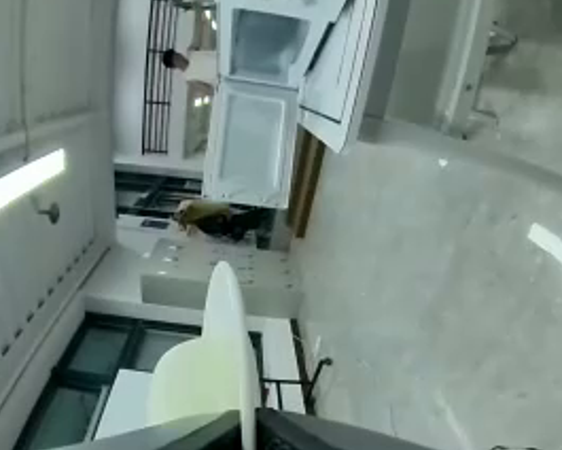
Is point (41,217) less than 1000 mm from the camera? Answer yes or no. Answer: no
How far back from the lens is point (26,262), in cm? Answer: That's 262.1 cm.
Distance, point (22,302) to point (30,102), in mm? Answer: 1965 mm or so.
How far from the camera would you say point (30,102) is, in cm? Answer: Approximately 237.1 cm.
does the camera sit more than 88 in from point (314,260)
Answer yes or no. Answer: yes
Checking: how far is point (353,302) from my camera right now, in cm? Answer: The depth is 229.7 cm.
